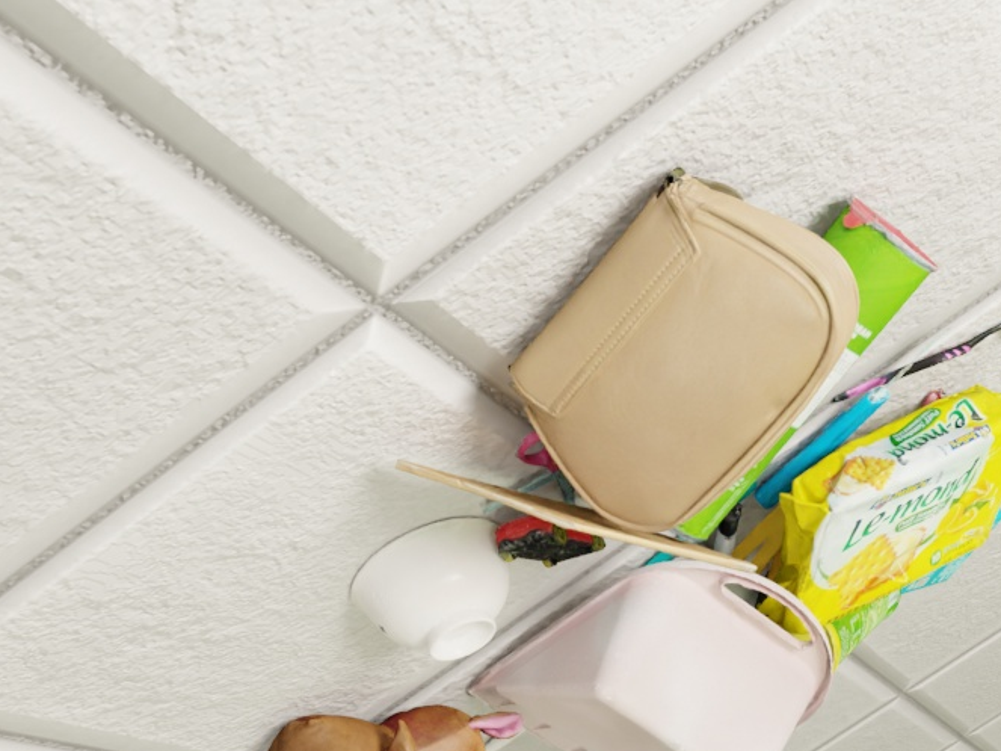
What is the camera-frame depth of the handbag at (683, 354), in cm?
80.9
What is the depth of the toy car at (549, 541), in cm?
100.4
